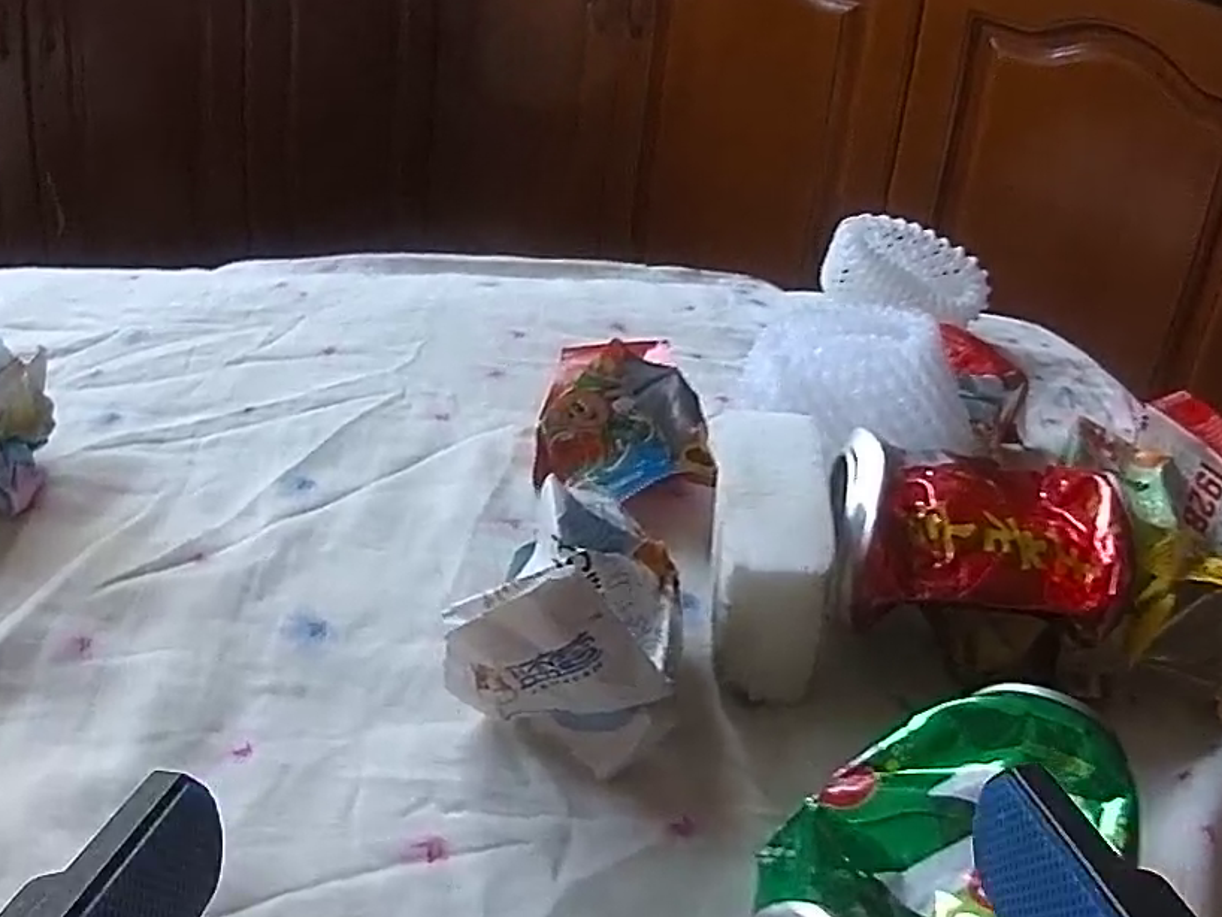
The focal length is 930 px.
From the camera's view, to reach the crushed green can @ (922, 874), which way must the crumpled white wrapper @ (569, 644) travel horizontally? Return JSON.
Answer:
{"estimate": "right"}
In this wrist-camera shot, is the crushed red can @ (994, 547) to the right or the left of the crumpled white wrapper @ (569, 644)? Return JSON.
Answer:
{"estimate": "right"}
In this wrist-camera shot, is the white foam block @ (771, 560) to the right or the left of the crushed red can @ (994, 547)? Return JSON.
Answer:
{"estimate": "left"}
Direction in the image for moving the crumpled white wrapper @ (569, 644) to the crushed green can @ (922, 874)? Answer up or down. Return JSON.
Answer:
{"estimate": "down"}
